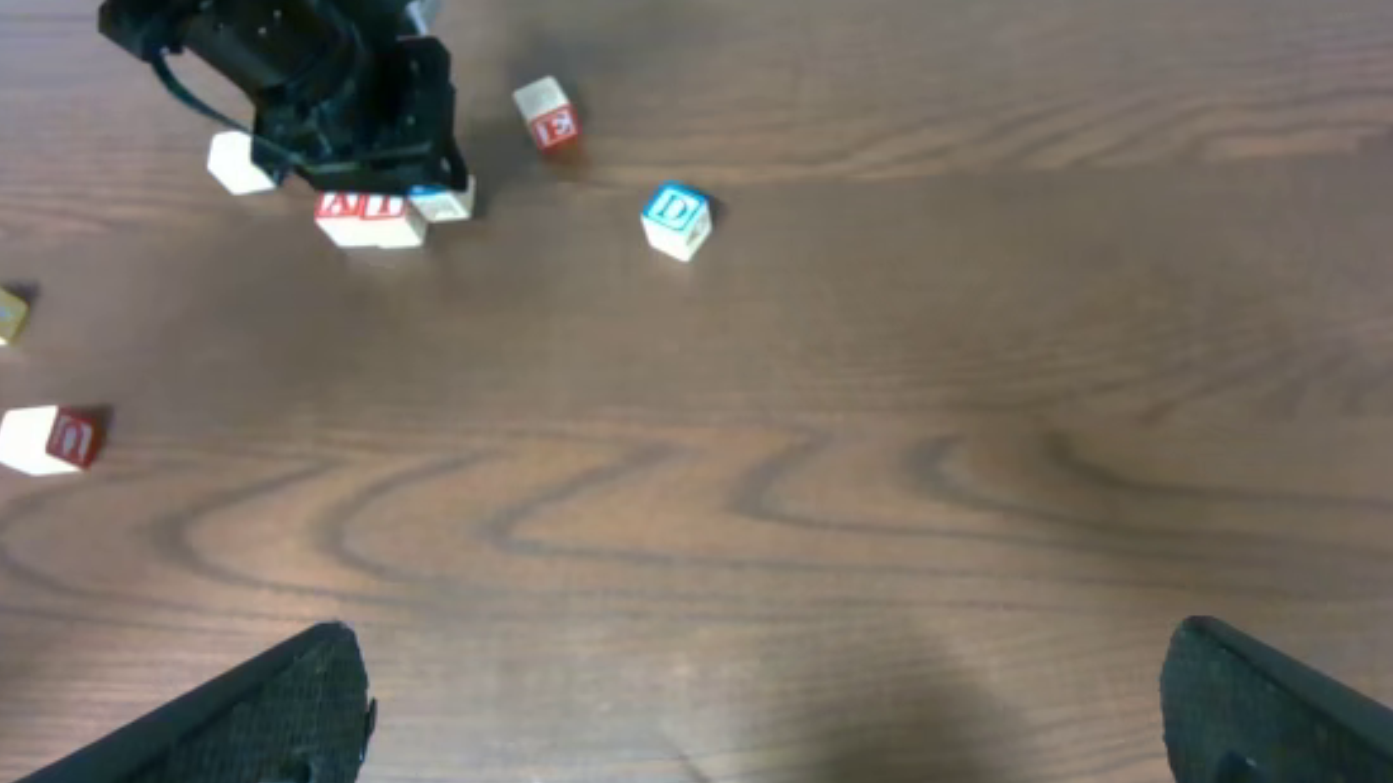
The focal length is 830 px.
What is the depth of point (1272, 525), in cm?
41.7
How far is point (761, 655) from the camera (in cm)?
41.1
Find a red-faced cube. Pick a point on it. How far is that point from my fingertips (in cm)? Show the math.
Where the fingertips would meet: at (750, 686), depth ≈ 9.5 cm
Red-faced cube: at (46, 439), depth ≈ 46.1 cm
Forward = object depth - fingertip depth = 46.1 - 9.5 = 36.6 cm
Right of the fingertips ≈ -40.0 cm
Down from the fingertips ≈ -0.3 cm
Total distance = √(forward² + right² + down²) = √(36.6² + (-40.0)² + (-0.3)²) = 54.2 cm
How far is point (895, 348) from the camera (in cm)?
47.6
